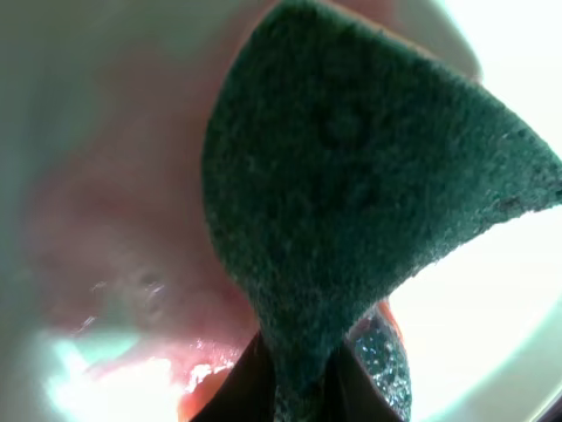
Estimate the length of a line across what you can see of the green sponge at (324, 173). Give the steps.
Physical size ≈ 6.4 cm
Endpoints: (216, 251), (460, 77)
Size in pixels = sqrt((460 - 216)^2 + (251 - 77)^2) = 300 px
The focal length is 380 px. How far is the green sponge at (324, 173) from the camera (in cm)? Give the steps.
Distance from the camera = focal length * physical size / size in pixels = 380 * 6.4 / 300 = 8.1 cm
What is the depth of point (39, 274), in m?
0.09
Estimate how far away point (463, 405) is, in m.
0.18
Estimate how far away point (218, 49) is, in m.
0.08
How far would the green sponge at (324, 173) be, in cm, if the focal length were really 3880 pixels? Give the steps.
Distance from the camera = focal length * physical size / size in pixels = 3880 * 6.4 / 300 = 82.8 cm
